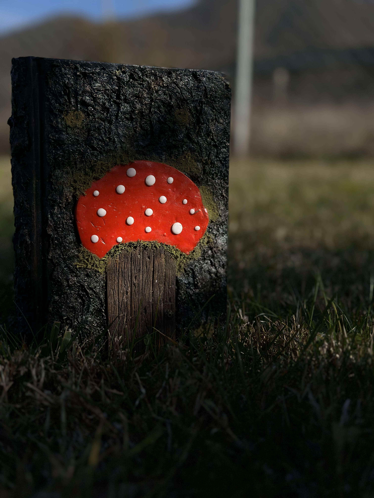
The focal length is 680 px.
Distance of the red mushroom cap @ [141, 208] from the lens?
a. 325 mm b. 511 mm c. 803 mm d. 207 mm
b
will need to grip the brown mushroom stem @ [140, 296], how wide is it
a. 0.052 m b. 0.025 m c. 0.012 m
a
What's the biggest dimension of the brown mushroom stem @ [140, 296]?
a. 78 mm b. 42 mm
a
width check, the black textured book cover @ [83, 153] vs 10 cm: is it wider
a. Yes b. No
a
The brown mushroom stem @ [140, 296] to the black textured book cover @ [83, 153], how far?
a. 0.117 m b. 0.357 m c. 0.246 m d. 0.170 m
a
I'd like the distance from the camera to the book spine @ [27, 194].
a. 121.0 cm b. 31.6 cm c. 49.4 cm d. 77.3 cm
c
